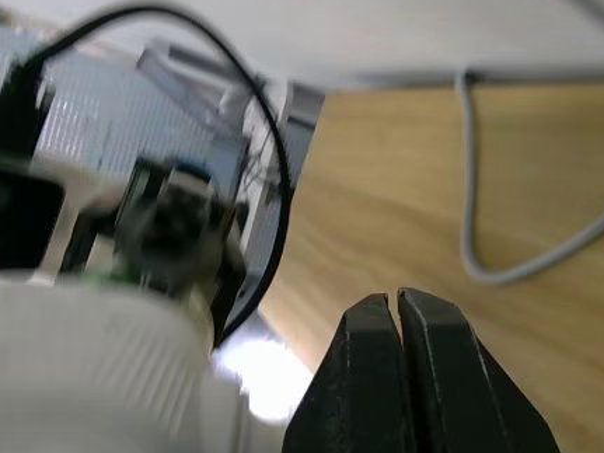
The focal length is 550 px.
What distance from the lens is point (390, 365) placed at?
0.231ft

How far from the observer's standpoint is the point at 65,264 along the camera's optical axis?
207mm

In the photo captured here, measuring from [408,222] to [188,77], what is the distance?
0.774 metres

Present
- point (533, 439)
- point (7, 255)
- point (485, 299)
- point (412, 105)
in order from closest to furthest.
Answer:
point (533, 439)
point (7, 255)
point (485, 299)
point (412, 105)

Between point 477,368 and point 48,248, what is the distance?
0.177 meters

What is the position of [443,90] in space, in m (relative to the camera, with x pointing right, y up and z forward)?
(0.128, 0.122, 0.486)

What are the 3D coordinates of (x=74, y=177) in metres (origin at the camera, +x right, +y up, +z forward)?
(-0.082, 0.018, 0.207)

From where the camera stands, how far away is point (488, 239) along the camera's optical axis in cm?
38.1

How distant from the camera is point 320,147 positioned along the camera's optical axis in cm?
77.1

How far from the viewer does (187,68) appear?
110.7 cm

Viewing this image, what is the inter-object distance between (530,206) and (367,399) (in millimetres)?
321

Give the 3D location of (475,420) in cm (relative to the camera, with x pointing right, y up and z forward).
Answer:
(2.1, -2.3, 6.2)

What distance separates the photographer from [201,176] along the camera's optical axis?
0.771 ft

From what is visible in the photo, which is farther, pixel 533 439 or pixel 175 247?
pixel 175 247

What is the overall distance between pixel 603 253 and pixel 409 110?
0.290m

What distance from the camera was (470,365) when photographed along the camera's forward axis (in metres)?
0.069

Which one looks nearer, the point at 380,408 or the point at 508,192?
the point at 380,408

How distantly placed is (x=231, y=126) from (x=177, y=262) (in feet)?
3.369

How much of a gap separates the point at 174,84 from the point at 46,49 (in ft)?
3.147

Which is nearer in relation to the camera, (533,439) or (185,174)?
(533,439)

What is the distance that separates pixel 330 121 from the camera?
2.481ft

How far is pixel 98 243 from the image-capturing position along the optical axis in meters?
0.217

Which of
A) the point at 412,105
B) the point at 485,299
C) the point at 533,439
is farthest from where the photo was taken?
the point at 412,105
